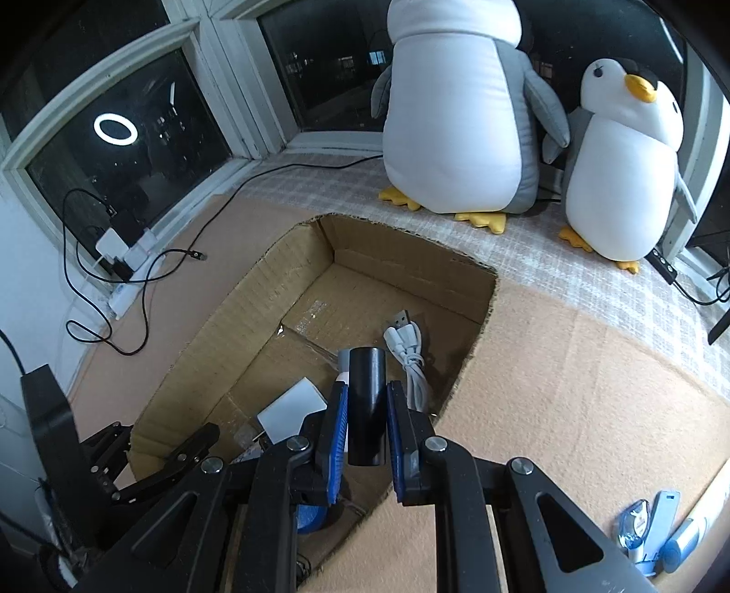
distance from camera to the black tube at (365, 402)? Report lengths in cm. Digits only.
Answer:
10.3
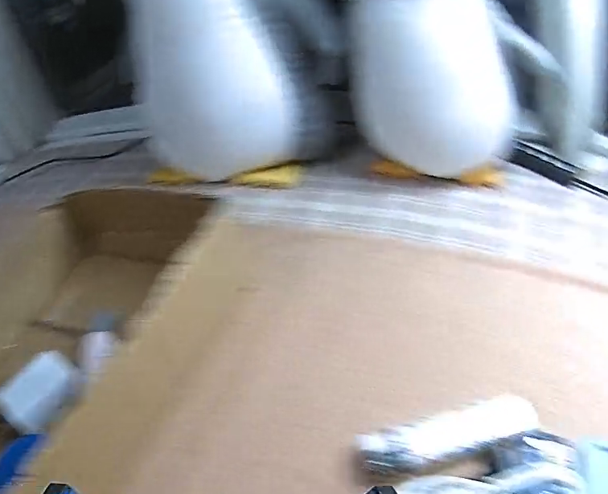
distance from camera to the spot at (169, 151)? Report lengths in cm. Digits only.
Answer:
43.2
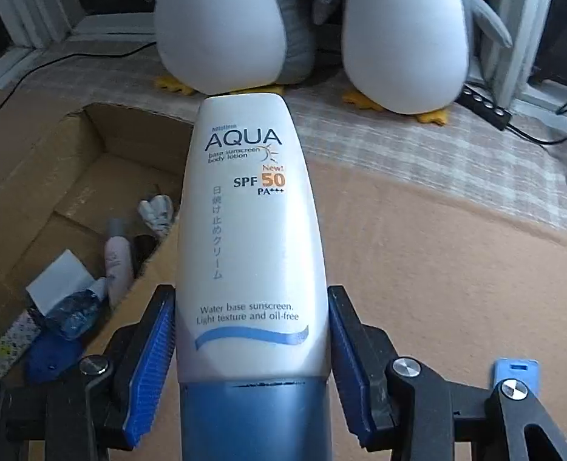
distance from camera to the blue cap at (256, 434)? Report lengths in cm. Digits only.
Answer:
8.3
